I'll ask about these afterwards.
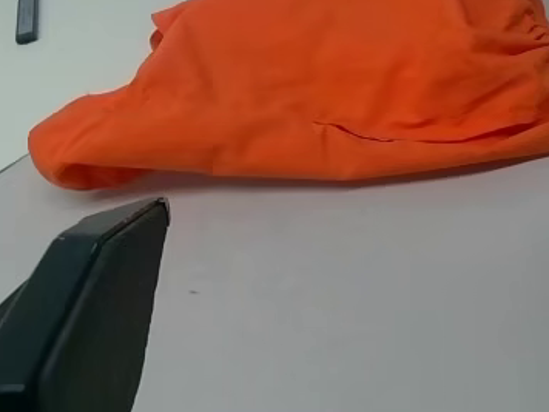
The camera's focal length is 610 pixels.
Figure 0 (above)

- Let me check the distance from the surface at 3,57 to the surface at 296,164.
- 29.2 cm
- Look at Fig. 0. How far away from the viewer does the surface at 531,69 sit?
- 33.0 cm
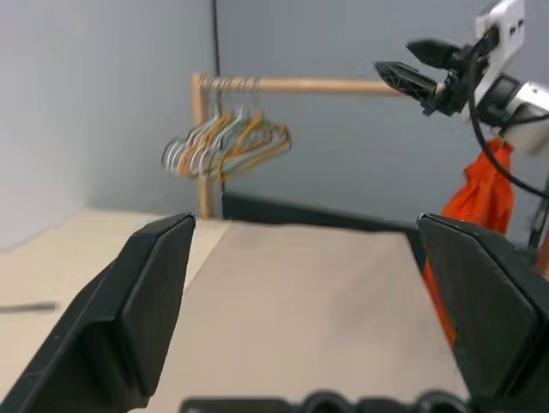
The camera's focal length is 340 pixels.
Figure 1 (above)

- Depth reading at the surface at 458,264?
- 8.5 cm
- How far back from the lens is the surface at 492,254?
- 7.5 cm
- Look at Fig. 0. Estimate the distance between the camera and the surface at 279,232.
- 31.2 cm
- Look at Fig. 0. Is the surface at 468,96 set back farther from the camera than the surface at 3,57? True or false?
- false
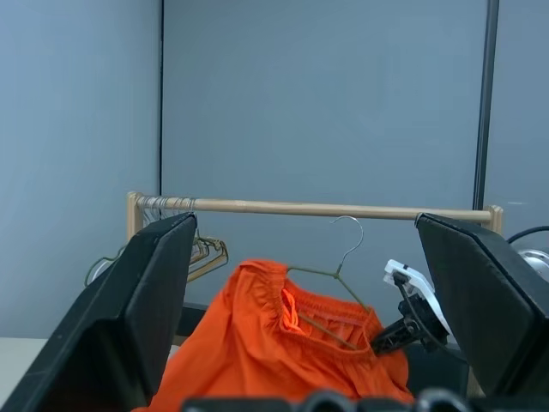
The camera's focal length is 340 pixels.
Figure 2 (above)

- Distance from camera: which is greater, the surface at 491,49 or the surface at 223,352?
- the surface at 491,49
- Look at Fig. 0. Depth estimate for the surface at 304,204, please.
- 32.4 cm
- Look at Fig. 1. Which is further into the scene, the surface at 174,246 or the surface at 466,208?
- the surface at 466,208
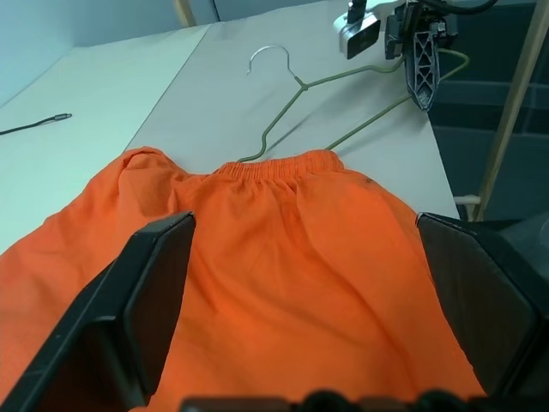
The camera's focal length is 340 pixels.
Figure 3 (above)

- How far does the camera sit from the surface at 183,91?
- 55.0 cm
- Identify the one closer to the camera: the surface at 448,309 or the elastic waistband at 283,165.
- the surface at 448,309
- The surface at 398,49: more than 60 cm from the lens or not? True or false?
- false
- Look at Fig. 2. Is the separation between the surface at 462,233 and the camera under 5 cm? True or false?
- false
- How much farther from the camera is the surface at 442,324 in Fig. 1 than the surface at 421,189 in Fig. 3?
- 18.1 cm
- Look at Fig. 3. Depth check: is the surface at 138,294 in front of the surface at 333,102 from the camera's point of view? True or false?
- true
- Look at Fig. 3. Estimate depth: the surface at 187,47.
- 68.4 cm
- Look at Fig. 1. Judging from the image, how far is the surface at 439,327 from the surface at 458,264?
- 45.6 cm
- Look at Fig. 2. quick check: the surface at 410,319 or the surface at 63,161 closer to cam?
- the surface at 410,319
